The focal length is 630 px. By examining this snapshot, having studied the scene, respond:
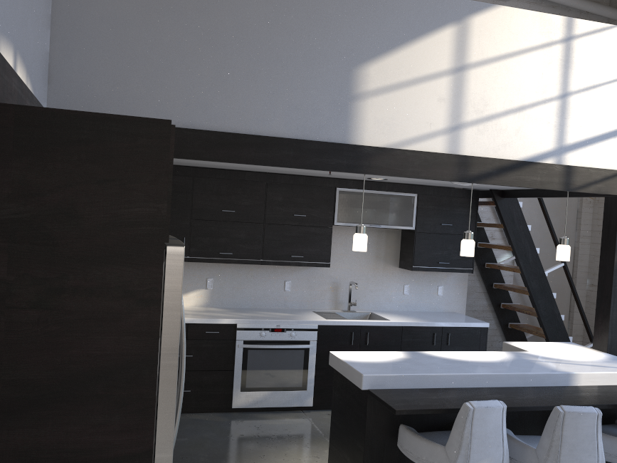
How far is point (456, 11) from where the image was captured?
451 cm

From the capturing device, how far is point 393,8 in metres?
4.37

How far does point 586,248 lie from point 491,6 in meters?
4.65

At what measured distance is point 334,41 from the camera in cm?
425

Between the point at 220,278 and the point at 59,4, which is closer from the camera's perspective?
the point at 59,4

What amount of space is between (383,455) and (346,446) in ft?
1.07

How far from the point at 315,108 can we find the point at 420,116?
2.55 feet

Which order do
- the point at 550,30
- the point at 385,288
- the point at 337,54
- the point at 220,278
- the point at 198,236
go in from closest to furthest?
1. the point at 337,54
2. the point at 550,30
3. the point at 198,236
4. the point at 220,278
5. the point at 385,288

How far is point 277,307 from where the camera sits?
21.8ft

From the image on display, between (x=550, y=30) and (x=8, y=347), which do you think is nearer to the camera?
(x=8, y=347)

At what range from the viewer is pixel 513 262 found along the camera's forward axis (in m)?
7.90

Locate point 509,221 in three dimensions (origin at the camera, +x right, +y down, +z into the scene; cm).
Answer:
(213, -10, 675)

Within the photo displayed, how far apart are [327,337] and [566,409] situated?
291 centimetres

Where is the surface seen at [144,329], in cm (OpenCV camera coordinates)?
(-55, 33, 210)

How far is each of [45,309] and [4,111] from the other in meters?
0.63

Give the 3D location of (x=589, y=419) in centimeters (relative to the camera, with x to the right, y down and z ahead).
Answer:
(153, 102, 346)

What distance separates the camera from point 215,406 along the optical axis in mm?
5816

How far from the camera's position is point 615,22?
802cm

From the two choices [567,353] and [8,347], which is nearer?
[8,347]

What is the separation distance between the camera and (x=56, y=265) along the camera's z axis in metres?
2.01

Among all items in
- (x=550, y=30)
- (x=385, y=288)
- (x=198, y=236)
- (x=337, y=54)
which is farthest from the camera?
(x=385, y=288)

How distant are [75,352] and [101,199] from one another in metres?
0.51

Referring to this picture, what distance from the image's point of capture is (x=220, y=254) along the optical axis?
6.10m
